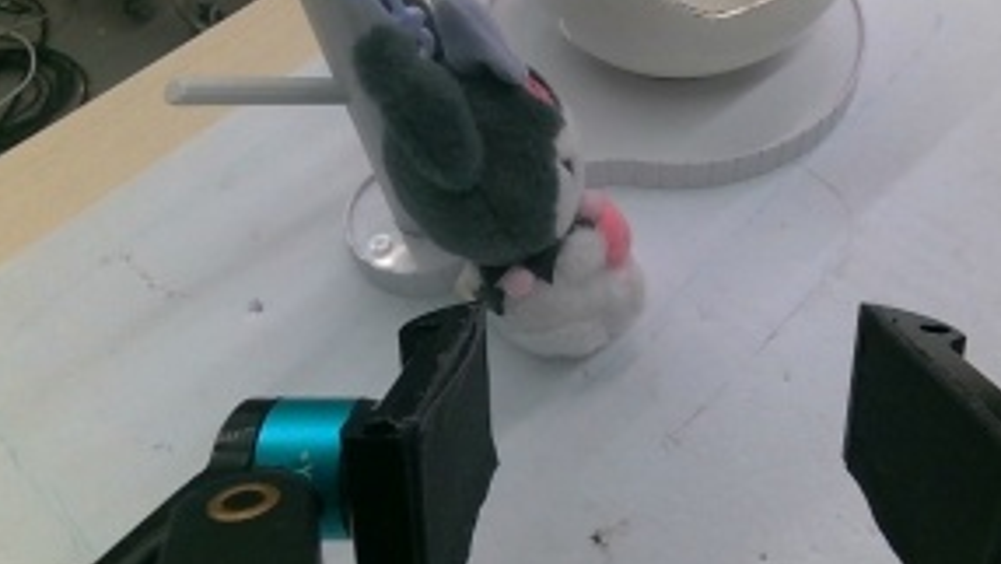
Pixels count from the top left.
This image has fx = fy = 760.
Is the plush toy's width under 10 cm?
=> Yes.
